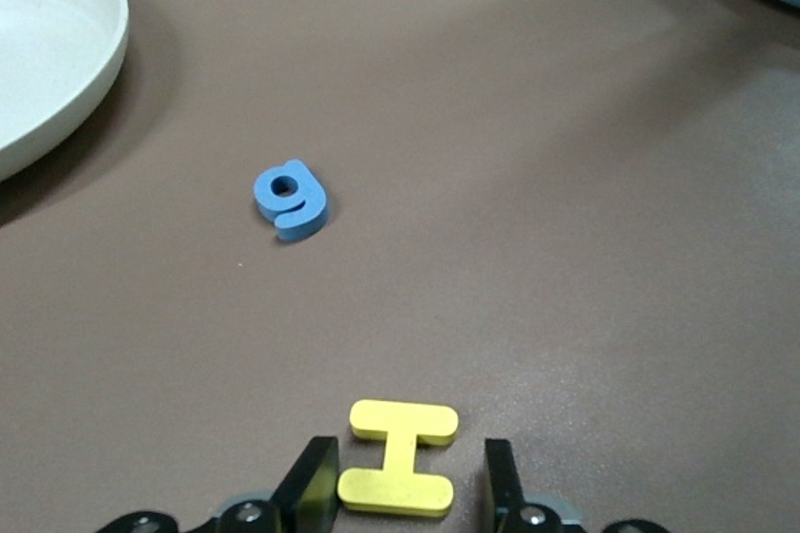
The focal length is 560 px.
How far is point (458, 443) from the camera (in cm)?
16.6
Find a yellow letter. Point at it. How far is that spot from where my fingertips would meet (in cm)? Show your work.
Where the fingertips would meet: pixel (409, 485), depth ≈ 16.4 cm
Yellow letter: pixel (399, 460), depth ≈ 15.4 cm
Ahead = object depth - fingertip depth = 15.4 - 16.4 = -1.0 cm
Right of the fingertips ≈ -0.2 cm
Down from the fingertips ≈ -1.1 cm
Total distance = √(ahead² + right² + down²) = √((-1.0)² + (-0.2)² + (-1.1)²) = 1.5 cm
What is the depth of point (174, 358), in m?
0.180
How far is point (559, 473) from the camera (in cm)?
16.1
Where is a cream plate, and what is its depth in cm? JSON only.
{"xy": [39, 69], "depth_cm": 25.9}
